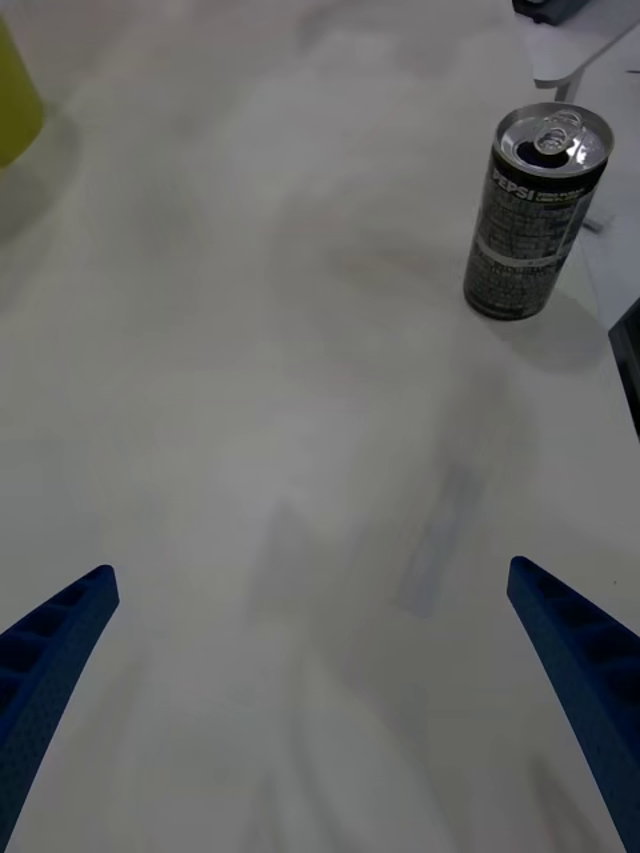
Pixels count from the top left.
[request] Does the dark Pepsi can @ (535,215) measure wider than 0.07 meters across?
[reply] no
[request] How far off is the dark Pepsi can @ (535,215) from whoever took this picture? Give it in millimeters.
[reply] about 246 millimeters
